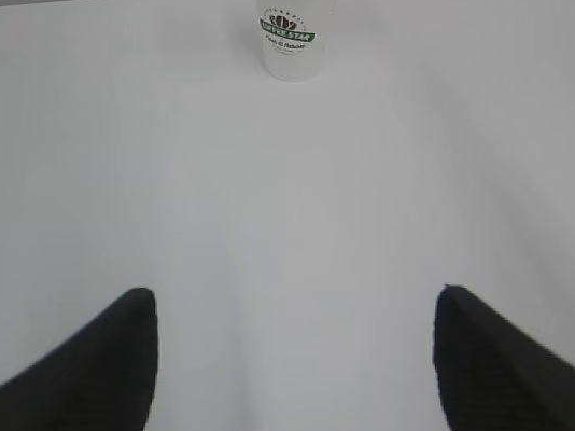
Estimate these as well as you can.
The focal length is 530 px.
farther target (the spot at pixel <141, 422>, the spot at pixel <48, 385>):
The spot at pixel <141, 422>
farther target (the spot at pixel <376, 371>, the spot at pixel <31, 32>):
The spot at pixel <31, 32>
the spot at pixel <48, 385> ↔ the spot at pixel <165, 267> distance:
0.325 m
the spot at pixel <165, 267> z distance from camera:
0.398 m
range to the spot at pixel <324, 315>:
0.380 m
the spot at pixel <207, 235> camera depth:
0.416 m
